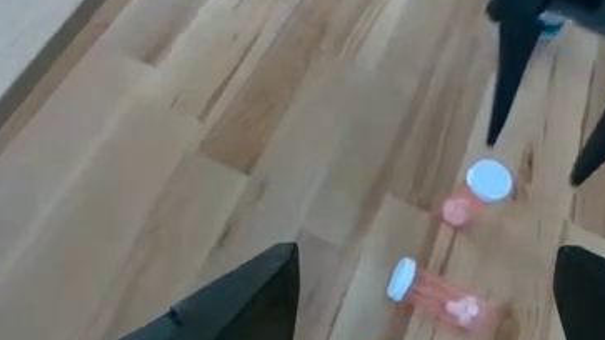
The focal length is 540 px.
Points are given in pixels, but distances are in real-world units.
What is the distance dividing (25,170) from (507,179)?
11.37 inches

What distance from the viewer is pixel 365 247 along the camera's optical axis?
0.352m

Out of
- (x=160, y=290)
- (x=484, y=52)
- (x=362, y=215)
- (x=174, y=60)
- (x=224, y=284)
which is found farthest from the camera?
(x=484, y=52)

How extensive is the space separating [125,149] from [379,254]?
0.173 meters

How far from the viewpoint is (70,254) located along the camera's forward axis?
328mm

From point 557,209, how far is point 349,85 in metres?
0.182

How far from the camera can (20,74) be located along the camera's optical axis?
8.13 inches

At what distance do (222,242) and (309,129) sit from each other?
9.9cm

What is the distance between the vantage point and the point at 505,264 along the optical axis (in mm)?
359

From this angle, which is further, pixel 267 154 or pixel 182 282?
pixel 267 154

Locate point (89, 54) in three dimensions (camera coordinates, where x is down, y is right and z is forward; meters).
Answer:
(-0.077, -0.139, 0.384)

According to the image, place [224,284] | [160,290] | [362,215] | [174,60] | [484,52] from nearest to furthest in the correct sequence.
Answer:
[224,284]
[160,290]
[362,215]
[174,60]
[484,52]

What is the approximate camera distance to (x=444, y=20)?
444 millimetres

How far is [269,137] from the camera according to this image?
37.6 centimetres

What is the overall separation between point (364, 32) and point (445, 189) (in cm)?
14.2

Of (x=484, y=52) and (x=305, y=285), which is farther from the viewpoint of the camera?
(x=484, y=52)

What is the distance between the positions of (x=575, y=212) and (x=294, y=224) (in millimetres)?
214

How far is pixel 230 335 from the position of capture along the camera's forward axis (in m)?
0.072

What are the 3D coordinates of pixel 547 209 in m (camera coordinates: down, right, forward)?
(0.029, 0.183, 0.382)

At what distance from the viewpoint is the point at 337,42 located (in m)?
0.418

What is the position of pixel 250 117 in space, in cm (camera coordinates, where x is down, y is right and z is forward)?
(-3.6, -3.4, 38.0)

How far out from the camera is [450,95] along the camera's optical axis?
412 mm

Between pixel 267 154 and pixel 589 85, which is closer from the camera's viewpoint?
pixel 267 154
